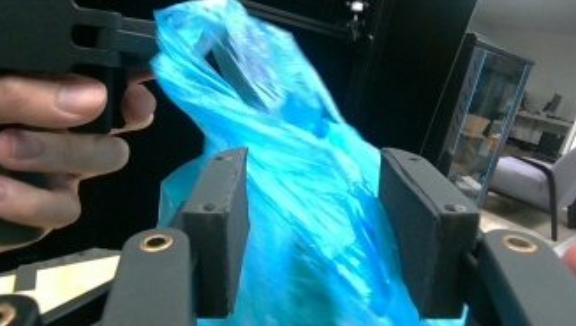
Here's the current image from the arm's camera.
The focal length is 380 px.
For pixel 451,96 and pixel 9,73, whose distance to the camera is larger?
pixel 451,96

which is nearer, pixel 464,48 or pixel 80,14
pixel 80,14

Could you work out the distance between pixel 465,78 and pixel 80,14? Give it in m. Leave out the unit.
1.48

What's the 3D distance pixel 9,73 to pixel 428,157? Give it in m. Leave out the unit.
1.45

